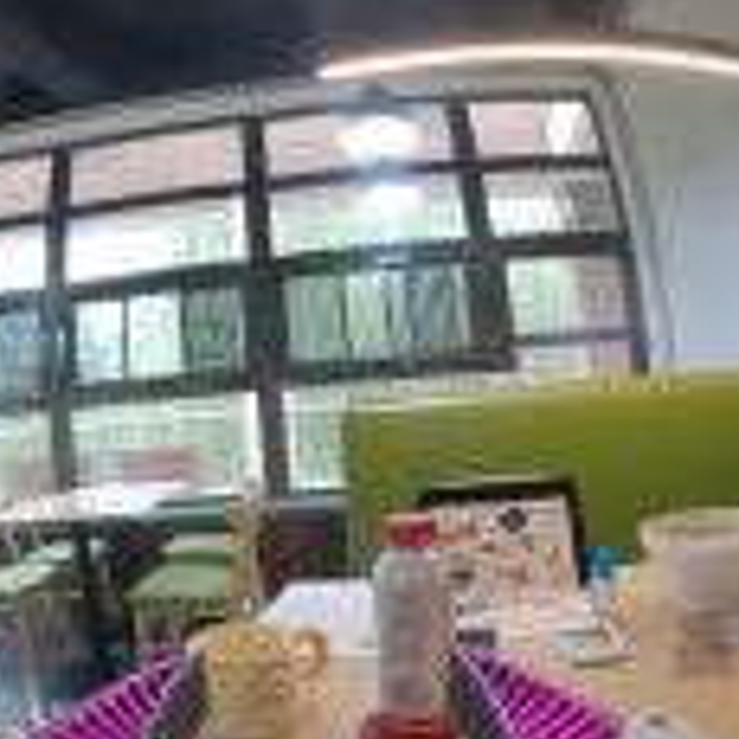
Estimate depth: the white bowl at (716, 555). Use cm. 59.0 centimeters.
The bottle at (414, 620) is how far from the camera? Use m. 0.453 meters.
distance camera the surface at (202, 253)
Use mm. 3038 millimeters.
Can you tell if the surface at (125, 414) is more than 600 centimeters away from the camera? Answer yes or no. No.
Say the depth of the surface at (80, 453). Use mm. 2909 millimeters.
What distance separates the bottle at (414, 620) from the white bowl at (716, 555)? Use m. 0.433 meters.
